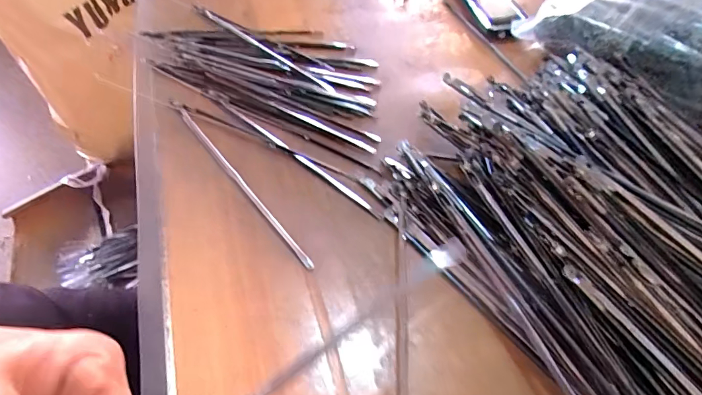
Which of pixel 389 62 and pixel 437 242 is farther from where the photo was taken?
pixel 389 62

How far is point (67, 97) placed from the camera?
793 mm

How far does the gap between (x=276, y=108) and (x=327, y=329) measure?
7.42 inches

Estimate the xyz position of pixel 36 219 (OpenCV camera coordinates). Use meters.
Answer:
(-0.714, 0.050, 0.949)

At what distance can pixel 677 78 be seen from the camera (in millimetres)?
367

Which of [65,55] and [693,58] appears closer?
[693,58]

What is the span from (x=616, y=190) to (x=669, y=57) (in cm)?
20.4

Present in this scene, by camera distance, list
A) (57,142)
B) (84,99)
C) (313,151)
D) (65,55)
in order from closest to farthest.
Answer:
1. (313,151)
2. (65,55)
3. (84,99)
4. (57,142)

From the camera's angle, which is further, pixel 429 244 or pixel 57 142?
pixel 57 142

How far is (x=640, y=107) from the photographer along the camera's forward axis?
307mm

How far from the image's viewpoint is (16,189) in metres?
1.04

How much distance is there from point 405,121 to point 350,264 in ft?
0.47

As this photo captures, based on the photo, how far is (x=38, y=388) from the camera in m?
0.15

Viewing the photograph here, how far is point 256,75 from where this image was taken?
0.37m

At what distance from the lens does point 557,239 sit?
0.799 ft

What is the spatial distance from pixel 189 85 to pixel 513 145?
0.27m

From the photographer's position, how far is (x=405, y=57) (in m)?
0.40

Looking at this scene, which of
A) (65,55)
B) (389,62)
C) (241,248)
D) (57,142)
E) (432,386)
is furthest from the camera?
(57,142)

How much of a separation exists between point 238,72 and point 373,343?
25.5 centimetres

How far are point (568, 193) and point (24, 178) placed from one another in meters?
1.24

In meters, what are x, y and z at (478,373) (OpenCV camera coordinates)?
(0.072, 0.100, 0.237)

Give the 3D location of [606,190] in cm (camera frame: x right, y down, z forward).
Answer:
(15.3, -0.4, 25.1)

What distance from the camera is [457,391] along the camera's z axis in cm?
23.1
